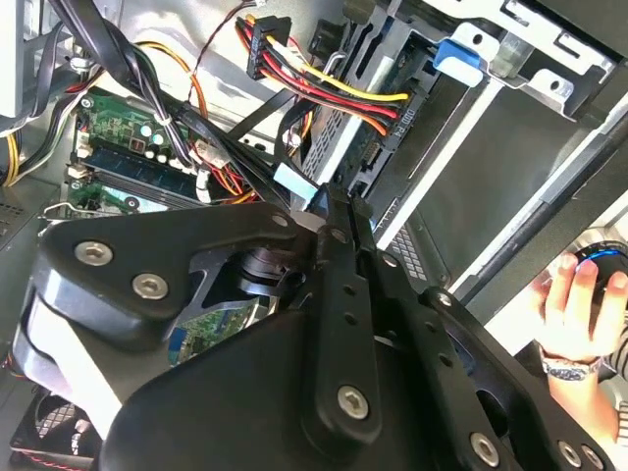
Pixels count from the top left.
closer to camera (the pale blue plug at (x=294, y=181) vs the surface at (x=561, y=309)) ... The pale blue plug at (x=294, y=181).
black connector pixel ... (x=398, y=123)
